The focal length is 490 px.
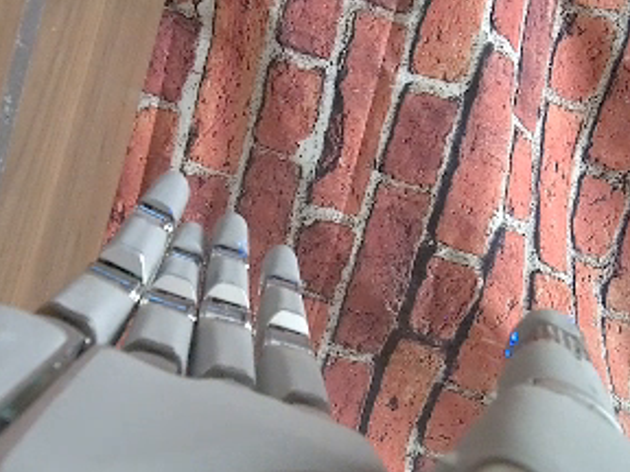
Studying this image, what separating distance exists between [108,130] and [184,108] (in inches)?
4.92

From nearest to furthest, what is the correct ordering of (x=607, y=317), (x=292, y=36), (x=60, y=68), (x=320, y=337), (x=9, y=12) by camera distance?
(x=9, y=12) < (x=60, y=68) < (x=292, y=36) < (x=320, y=337) < (x=607, y=317)

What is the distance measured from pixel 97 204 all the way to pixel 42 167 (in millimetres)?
143

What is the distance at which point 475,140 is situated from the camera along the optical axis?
1.683ft

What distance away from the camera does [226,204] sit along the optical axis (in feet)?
1.73

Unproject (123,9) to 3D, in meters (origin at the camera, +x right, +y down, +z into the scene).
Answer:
(-0.147, -0.158, 0.367)

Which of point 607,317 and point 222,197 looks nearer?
point 222,197

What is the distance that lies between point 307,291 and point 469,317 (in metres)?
0.17

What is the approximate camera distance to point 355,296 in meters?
0.54

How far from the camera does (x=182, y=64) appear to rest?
1.670ft

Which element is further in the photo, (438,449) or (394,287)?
(438,449)

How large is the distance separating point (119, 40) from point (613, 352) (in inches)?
24.81

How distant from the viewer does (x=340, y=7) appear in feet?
1.66

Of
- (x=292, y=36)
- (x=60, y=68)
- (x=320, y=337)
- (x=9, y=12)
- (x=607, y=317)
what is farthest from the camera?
(x=607, y=317)

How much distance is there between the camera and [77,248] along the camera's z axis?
0.39 m

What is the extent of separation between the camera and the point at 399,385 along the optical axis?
0.58 metres

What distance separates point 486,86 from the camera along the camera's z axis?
1.686 feet

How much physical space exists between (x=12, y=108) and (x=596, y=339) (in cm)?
62.4

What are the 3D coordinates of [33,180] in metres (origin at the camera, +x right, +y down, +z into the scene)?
(-0.167, -0.030, 0.275)

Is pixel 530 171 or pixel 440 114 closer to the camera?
pixel 440 114

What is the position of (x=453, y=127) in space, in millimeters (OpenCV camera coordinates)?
(136, -99, 512)

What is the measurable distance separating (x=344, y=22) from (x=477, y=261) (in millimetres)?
262

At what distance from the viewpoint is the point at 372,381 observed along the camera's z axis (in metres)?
0.58
